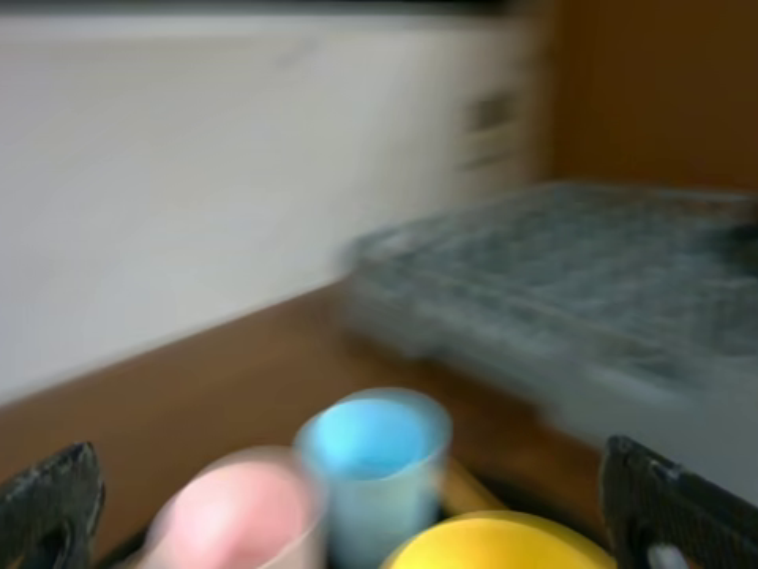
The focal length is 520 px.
1. How far do I shift left or right to line up with the yellow bowl at (487, 539)? [cm] A rough figure will do.
7 centimetres right
2. Using the camera on the wrist, should the hand be nudged up or down to point right at the yellow bowl at (487, 539)?
down
3. How far must the jaws travel forward to reach the level of the yellow bowl at (487, 539)? [cm] A rough figure will do.
approximately 12 centimetres
